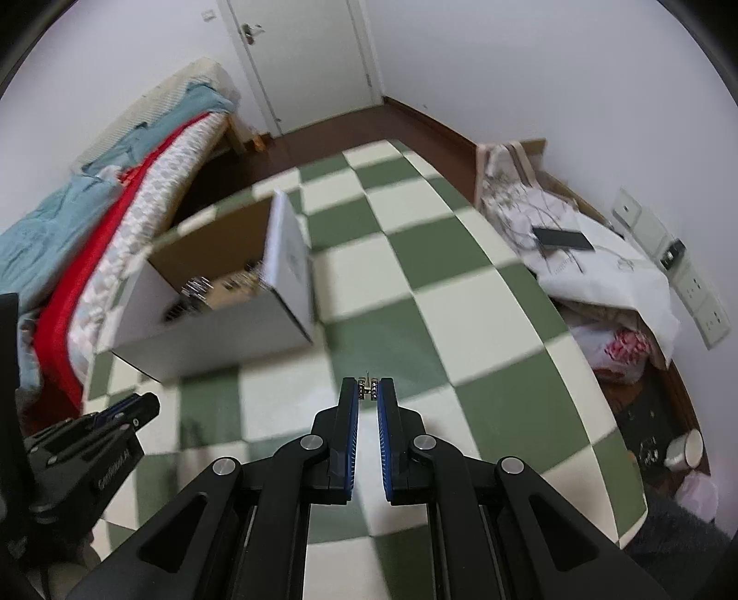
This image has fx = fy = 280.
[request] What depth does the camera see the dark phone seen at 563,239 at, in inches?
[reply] 19.9 inches
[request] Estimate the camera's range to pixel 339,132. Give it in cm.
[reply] 160.4 centimetres
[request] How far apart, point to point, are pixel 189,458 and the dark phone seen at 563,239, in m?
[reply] 0.724 metres
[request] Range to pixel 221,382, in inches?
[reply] 8.3 inches
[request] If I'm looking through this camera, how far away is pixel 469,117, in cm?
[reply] 97.2 centimetres
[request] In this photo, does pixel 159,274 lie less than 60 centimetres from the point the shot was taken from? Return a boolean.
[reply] true
